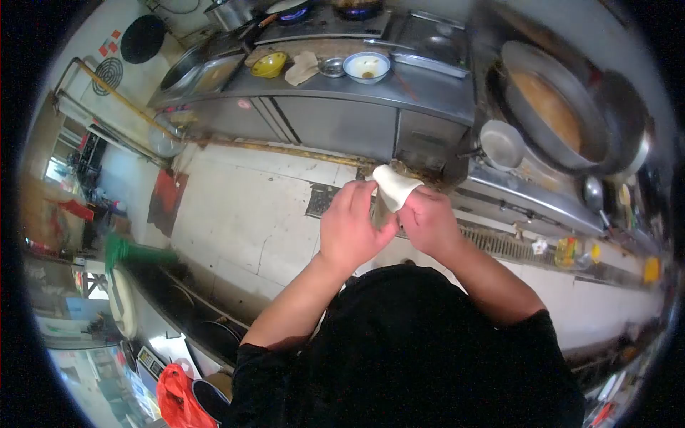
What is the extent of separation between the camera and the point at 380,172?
31.0 cm

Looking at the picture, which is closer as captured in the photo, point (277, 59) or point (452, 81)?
point (452, 81)

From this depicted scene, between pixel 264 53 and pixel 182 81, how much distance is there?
0.933 m

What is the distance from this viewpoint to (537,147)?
29.74 inches

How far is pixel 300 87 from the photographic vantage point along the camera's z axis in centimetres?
92.8

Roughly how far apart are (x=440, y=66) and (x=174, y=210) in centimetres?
248.9

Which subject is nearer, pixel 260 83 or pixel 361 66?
pixel 361 66

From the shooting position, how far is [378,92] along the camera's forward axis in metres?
0.852

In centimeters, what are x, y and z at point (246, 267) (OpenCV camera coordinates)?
(-82.5, 42.5, 150.3)

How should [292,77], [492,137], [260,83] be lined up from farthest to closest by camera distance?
[260,83] → [292,77] → [492,137]

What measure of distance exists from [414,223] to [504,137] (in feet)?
2.764

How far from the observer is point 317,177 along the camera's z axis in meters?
1.579

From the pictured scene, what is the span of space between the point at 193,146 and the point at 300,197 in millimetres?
1426

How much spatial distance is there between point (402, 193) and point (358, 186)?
0.061 m

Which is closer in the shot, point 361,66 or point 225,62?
point 361,66

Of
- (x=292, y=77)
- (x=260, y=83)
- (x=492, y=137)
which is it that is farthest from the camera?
(x=260, y=83)

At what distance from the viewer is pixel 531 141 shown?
74.8cm

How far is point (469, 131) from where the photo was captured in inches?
32.19

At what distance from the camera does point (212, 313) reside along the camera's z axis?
1.074 meters

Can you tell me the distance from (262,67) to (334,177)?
2.949 feet

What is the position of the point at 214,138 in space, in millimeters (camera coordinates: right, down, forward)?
(-1423, -758, 1813)

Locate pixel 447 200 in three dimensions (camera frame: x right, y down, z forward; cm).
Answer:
(12.3, -1.6, 27.0)

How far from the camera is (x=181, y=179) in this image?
1.714 m
